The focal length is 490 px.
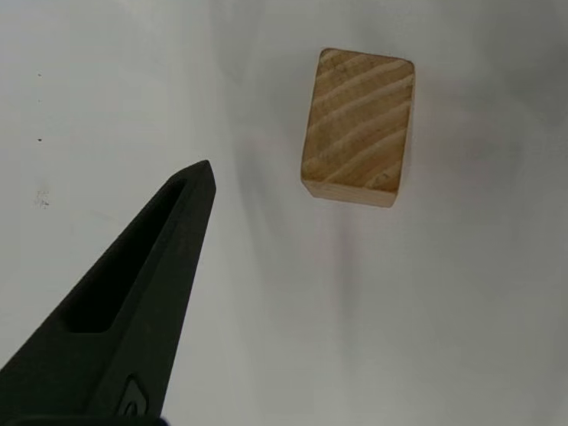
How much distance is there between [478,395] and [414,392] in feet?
0.09

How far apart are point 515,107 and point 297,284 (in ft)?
0.33

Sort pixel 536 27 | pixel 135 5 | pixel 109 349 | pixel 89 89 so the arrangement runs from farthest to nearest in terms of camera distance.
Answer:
pixel 89 89, pixel 135 5, pixel 536 27, pixel 109 349

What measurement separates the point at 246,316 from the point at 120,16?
4.68 inches

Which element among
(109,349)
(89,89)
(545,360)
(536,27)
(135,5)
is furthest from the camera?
(545,360)

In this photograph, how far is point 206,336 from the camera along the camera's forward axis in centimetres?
22.1

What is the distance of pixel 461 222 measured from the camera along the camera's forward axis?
15.0 cm

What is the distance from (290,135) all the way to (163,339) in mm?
72

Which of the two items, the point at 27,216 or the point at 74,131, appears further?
the point at 27,216

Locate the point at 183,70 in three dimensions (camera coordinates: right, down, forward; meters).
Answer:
(-0.027, -0.039, 0.142)

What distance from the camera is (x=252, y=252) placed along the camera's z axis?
0.593ft

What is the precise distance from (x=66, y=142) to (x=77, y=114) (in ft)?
0.04

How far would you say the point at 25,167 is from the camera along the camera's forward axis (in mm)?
181

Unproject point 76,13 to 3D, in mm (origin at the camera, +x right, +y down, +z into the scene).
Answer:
(-54, -53, 139)

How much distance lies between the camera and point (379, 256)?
0.549ft

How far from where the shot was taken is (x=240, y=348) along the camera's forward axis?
0.22 m

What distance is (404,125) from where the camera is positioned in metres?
0.12

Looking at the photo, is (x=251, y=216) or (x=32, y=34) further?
(x=251, y=216)

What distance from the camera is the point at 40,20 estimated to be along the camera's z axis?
144mm

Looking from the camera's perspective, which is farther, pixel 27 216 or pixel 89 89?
pixel 27 216

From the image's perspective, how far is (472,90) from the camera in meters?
0.12

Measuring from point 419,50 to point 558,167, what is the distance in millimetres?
53

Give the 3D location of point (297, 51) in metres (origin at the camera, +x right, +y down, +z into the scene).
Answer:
(0.004, -0.042, 0.129)
